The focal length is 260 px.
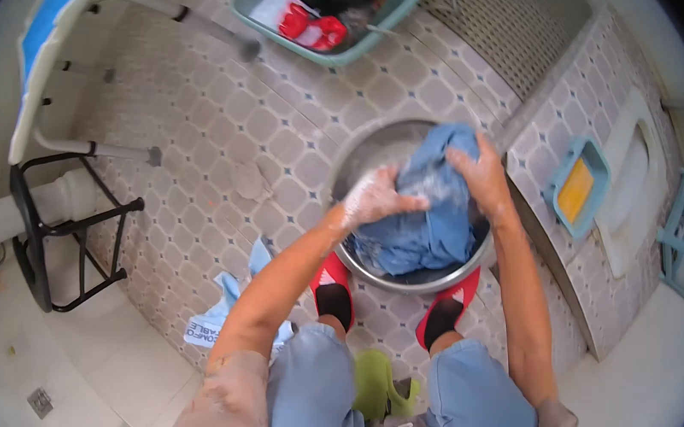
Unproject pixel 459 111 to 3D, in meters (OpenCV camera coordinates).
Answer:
(0.247, -0.217, 0.482)

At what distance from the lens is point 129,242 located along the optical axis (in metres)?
0.654

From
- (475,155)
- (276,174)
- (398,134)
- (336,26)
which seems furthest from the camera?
(276,174)

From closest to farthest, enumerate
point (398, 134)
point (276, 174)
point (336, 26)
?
point (336, 26), point (398, 134), point (276, 174)

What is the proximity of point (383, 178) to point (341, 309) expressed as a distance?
0.999 feet

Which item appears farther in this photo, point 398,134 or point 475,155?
point 398,134

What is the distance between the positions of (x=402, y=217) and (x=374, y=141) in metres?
0.151

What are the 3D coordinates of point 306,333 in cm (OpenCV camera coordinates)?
(-4.6, 15.9, 32.1)

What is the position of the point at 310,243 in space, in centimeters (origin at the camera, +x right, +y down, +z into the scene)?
(-4.2, 4.1, 35.4)

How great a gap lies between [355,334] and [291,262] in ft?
1.230

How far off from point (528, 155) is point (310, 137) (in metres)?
0.434

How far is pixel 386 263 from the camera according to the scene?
465 mm

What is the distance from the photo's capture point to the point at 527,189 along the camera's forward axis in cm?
38.8

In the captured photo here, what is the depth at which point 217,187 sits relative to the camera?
57.7cm

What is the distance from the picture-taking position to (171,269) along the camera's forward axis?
2.122ft

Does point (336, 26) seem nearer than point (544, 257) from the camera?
Yes

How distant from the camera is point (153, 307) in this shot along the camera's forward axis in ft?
2.304

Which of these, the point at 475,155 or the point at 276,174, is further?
the point at 276,174

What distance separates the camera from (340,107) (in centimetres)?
50.9

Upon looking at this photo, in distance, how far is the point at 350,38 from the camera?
0.365 m

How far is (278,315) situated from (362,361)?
344 mm

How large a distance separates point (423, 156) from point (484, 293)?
41.7 centimetres

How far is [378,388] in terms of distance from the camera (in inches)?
20.15
